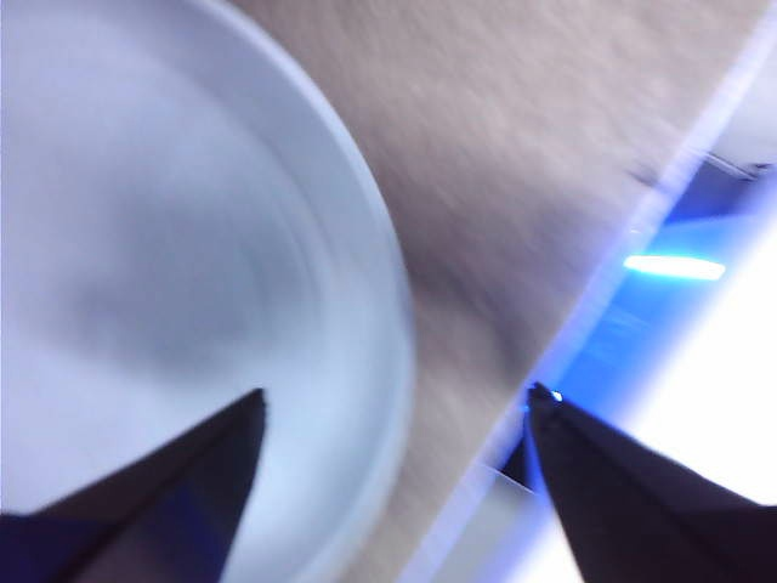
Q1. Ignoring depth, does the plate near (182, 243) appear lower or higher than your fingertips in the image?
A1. The plate near (182, 243) is higher in the image.

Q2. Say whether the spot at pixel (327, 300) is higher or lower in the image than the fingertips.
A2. The spot at pixel (327, 300) is higher in the image.

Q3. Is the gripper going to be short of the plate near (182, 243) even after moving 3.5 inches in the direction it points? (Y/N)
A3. N

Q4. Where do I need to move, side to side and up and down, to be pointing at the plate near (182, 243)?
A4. Jog 2.5 inches to the left and 1.1 inches up.

